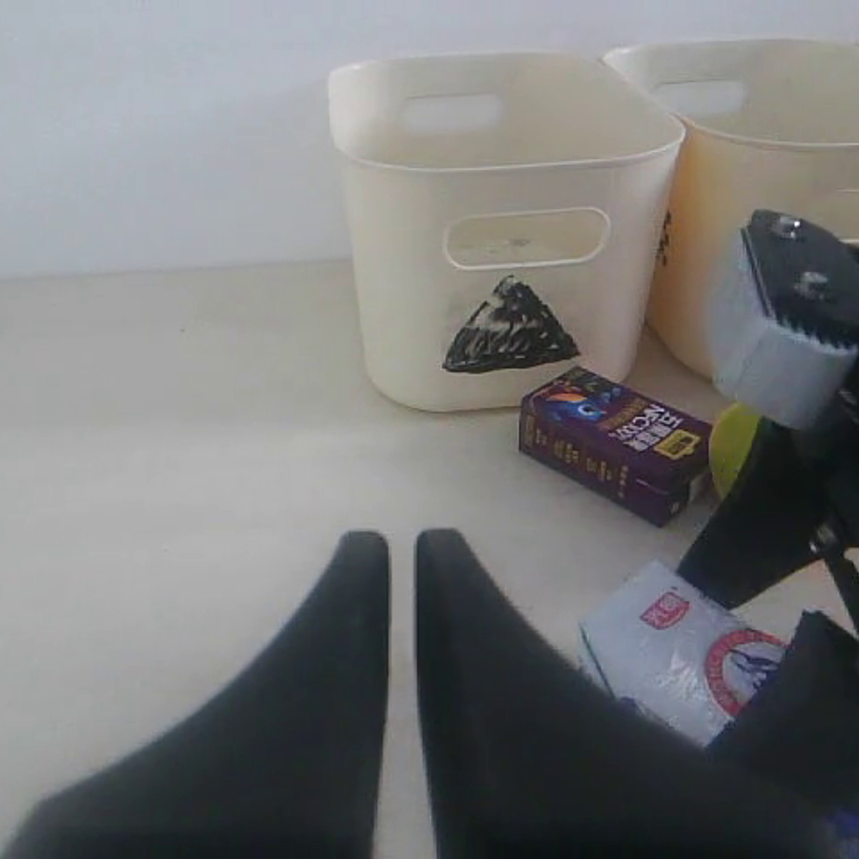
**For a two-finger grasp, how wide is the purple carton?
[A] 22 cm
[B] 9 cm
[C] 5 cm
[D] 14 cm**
C

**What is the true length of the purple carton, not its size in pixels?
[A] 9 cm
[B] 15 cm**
A

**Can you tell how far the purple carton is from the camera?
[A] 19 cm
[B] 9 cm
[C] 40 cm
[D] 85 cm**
C

